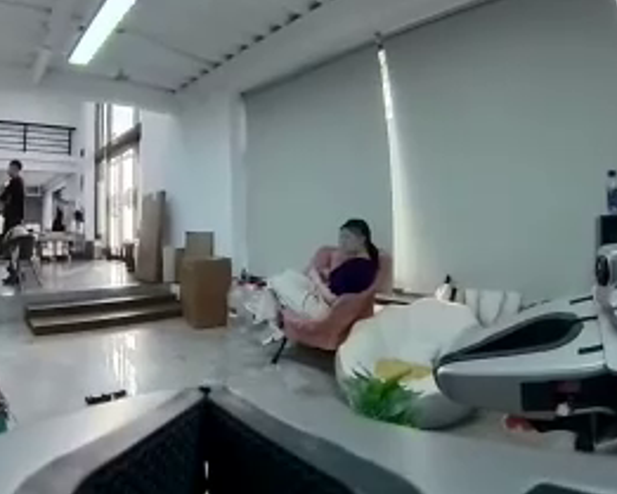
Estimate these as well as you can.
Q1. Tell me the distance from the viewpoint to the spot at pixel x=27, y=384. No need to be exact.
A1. 179 cm

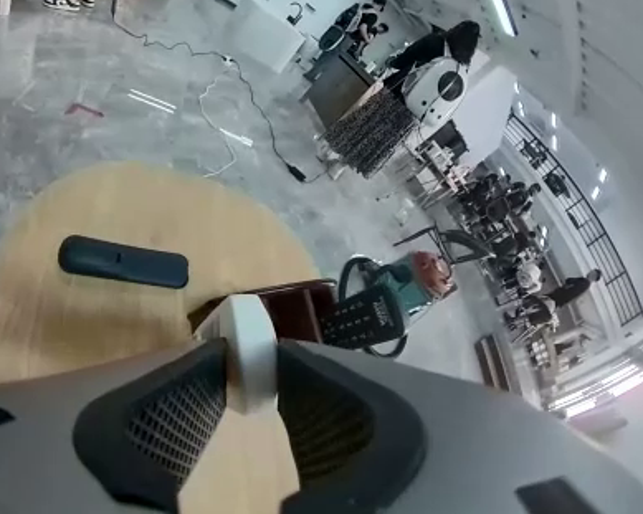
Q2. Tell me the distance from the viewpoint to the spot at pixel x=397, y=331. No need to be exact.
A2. 22 cm

